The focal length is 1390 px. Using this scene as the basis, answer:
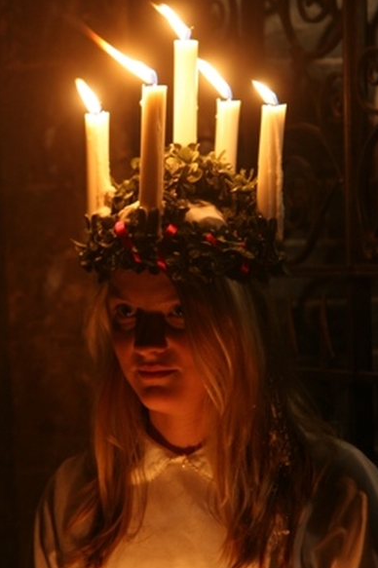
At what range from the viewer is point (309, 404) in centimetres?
258

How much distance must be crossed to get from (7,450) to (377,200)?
1.23 meters

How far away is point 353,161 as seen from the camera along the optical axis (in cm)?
313

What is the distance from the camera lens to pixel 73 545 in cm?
257

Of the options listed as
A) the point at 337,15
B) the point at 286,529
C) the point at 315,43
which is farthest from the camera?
the point at 315,43

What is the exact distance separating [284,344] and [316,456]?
0.76ft

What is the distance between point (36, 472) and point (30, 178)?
762mm

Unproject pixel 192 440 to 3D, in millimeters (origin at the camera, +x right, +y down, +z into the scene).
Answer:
(6, 289, 2564)

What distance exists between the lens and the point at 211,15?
12.0ft

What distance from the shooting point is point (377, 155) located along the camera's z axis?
4.01 metres

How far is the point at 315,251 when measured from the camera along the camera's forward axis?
392 cm

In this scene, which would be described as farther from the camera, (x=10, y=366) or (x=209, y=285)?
(x=10, y=366)

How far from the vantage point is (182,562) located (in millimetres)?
2447

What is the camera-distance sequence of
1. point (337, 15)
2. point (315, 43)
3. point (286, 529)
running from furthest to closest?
point (315, 43), point (337, 15), point (286, 529)

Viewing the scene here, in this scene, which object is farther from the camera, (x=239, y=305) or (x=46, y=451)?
(x=46, y=451)

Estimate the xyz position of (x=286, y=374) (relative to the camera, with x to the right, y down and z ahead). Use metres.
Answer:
(0.18, 0.17, 2.54)

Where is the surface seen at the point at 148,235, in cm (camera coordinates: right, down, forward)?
(-7, -8, 237)

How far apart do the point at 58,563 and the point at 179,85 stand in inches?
35.7

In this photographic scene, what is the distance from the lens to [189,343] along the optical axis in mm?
2412

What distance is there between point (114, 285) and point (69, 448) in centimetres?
125

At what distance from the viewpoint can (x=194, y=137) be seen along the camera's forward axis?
2.51 m

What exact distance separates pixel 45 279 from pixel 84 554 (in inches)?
47.3

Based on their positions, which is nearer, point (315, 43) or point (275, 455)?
point (275, 455)
